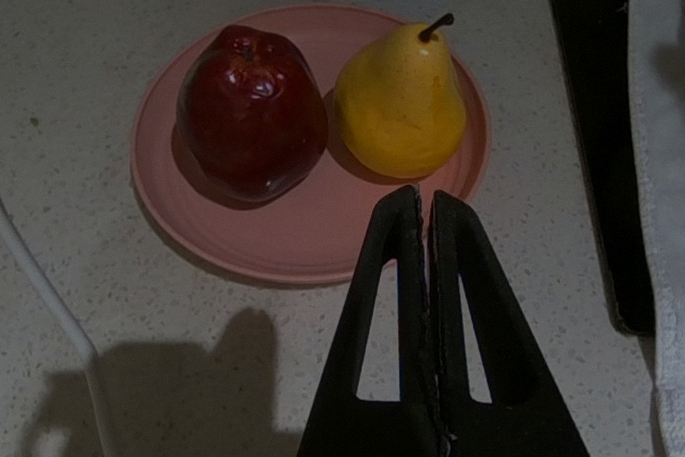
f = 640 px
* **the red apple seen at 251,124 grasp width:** 7cm.
